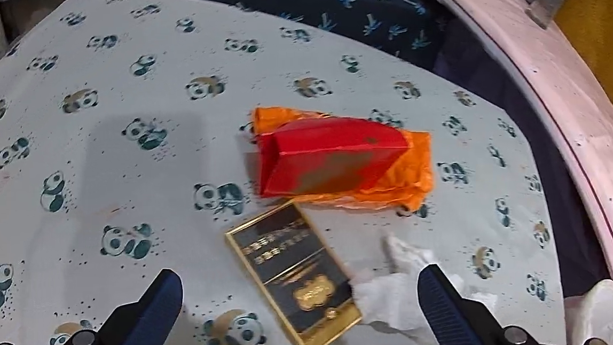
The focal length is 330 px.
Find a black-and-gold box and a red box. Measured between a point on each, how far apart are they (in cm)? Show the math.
Black-and-gold box: at (294, 277), depth ≈ 19.5 cm
Red box: at (329, 162), depth ≈ 20.2 cm
Difference in the image plane ≈ 7.3 cm
Depth difference = 20.2 - 19.5 = 0.7 cm
Total distance = sqrt(difference in the image plane^2 + depth difference^2) = sqrt(7.3^2 + 0.7^2) = 7.3 cm
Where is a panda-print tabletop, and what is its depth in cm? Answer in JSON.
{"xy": [46, 130], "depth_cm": 21.4}
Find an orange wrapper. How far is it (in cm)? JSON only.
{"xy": [409, 173], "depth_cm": 24.3}
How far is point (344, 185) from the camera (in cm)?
23.2
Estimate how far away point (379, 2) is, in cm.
56.7
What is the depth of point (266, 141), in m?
0.200
